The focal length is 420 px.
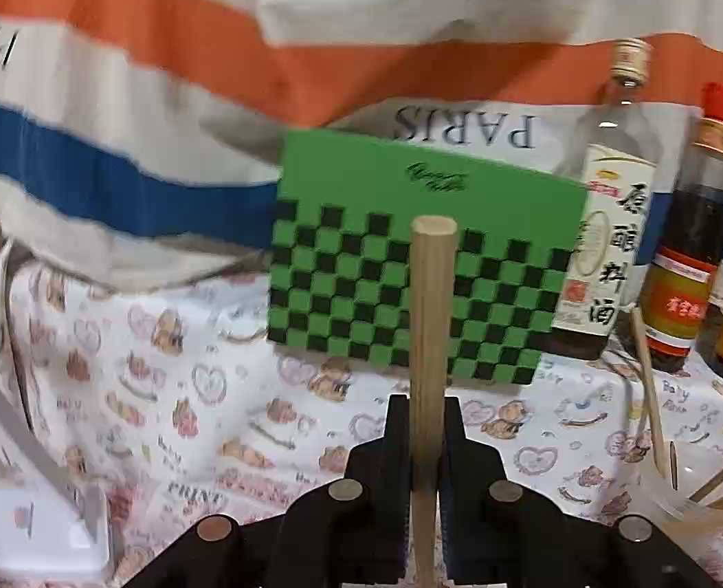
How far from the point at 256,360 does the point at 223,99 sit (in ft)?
0.61

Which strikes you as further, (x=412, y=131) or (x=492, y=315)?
(x=412, y=131)

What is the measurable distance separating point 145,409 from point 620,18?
0.54 m

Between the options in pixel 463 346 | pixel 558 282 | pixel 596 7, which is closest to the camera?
pixel 558 282

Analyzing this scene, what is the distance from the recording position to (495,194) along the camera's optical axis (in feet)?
0.70

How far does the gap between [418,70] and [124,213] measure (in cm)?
25.0

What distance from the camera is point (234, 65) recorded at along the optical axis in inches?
10.21

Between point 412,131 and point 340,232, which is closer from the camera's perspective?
point 340,232

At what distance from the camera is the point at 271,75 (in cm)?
27.3

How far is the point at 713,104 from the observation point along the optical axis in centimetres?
22.9

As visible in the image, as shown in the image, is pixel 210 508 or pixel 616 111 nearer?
pixel 616 111

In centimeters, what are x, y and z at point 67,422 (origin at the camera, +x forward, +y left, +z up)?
(32.3, 29.1, -12.0)

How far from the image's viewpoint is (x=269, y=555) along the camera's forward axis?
0.205ft

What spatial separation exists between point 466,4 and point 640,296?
0.915 ft

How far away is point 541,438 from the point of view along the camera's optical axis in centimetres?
29.1

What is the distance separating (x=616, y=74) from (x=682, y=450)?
0.31 metres

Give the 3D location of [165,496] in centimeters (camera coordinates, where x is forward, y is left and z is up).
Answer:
(30.0, 17.0, -16.7)

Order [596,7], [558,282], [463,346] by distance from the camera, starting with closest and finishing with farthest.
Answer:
[558,282]
[463,346]
[596,7]

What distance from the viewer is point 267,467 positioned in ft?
1.06

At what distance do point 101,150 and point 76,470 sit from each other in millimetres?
294

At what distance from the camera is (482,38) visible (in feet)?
0.87

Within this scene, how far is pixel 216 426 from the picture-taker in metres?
0.31

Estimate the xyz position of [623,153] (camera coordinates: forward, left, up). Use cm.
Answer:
(24.2, -18.0, 10.0)
